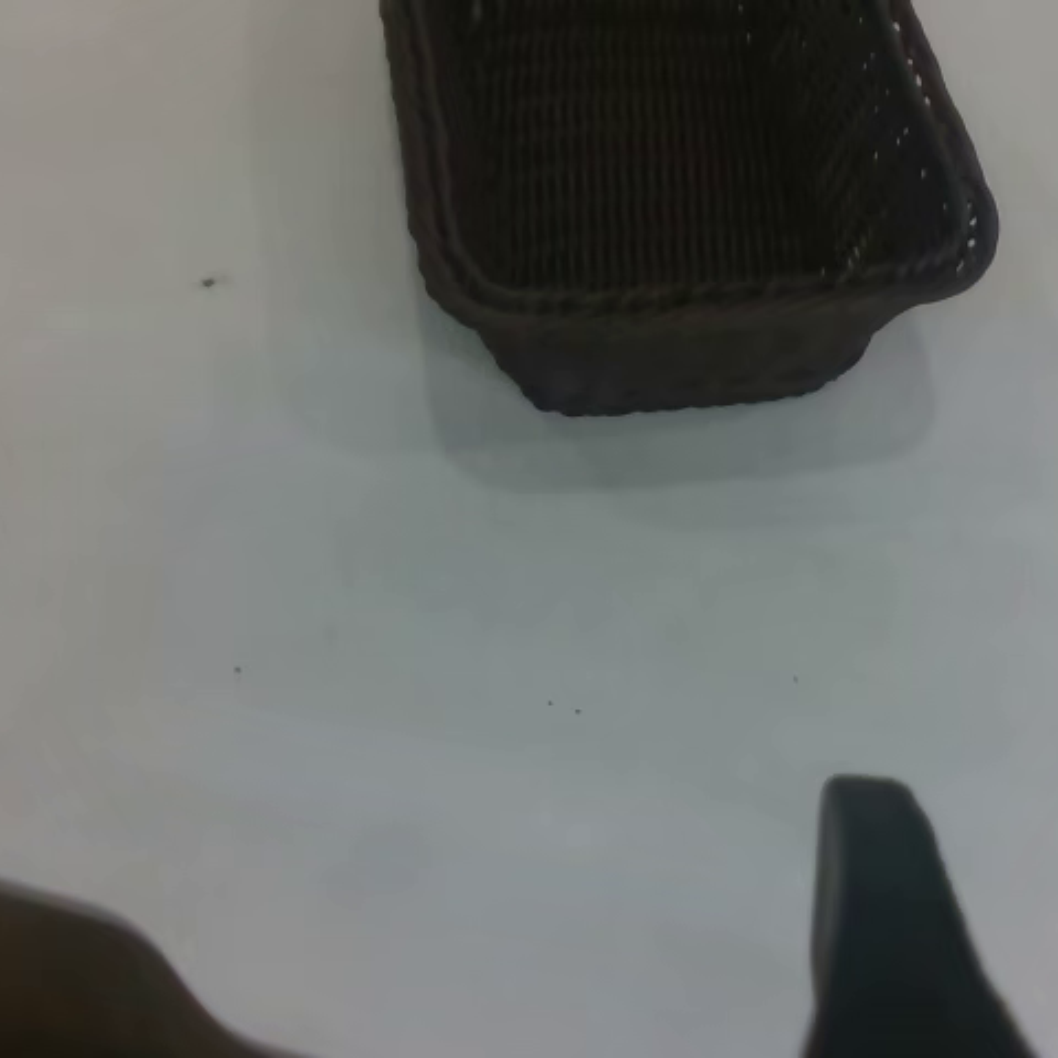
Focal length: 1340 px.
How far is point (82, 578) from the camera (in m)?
0.47
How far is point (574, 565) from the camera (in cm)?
49.2
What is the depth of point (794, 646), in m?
0.48
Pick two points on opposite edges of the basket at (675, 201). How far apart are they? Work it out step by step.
True size ~ 19.7 cm
Edge pixels: (406, 208), (995, 208)
Size in pixels = 995 - 406 = 589 px
